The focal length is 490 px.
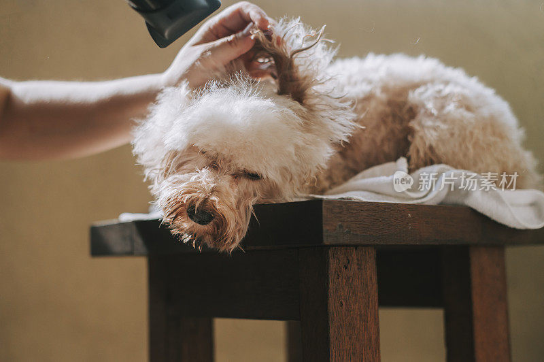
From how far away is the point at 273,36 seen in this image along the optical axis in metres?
0.60

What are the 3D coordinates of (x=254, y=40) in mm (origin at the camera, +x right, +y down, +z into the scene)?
(-22, -176, 617)

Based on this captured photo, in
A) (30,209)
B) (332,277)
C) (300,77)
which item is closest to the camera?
(332,277)

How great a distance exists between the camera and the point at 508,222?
0.67 meters

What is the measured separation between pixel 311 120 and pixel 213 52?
0.15m

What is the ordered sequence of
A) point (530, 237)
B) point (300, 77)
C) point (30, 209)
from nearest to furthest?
point (300, 77)
point (530, 237)
point (30, 209)

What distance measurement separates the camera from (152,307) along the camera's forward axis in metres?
0.83

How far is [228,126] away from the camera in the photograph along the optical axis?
1.82 feet

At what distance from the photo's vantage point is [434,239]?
60 centimetres

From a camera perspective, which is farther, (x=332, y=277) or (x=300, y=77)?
(x=300, y=77)

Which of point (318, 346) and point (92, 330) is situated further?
point (92, 330)

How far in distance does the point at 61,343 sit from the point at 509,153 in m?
1.33

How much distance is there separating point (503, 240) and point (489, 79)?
0.24 metres

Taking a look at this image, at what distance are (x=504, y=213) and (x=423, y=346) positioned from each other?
1096mm

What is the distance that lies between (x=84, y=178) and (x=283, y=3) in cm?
111

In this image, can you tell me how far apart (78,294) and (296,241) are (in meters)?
1.21

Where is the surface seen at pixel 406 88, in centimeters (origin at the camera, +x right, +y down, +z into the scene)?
(23, -15, 82)

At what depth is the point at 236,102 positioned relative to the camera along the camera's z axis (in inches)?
22.4

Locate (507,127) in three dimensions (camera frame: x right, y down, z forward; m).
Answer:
(0.36, -0.08, 0.76)

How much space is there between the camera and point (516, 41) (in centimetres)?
66

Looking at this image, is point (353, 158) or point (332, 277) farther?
point (353, 158)

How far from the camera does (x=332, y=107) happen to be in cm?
63

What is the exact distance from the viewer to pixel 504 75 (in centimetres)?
70
